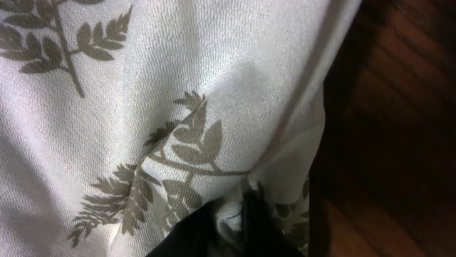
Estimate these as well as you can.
Which way, up or down in the wrist camera picture, should the jaws move so they point straight at the printed fabric at (142, 93)?
up
Along the direction of approach, how far does the printed fabric at (142, 93) lie ahead of the tips?
0.010 metres
is the printed fabric at (142, 93) left of the jaws
yes
